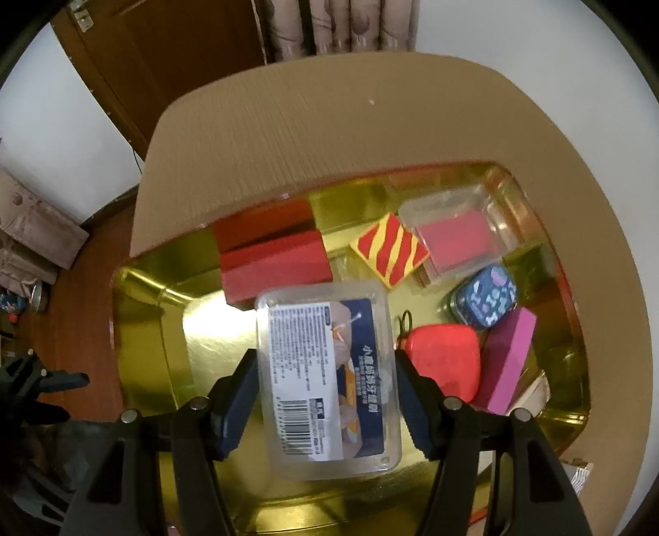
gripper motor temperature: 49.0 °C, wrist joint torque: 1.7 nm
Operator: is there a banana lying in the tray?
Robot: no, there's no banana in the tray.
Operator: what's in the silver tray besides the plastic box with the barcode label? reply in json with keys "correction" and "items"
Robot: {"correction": "the tray is gold, not silver", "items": ["red block", "magenta block", "red and yellow striped block", "red pouch", "small blue patterned container", "clear container with something pink in it"]}
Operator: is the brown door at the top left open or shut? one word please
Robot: shut
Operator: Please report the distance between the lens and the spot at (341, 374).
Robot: Approx. 9.7 centimetres.
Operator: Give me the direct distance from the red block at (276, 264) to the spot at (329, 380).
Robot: Approx. 7.7 centimetres.
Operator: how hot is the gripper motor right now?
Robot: 49.0 °c
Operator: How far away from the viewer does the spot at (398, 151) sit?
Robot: Approx. 17.5 centimetres.
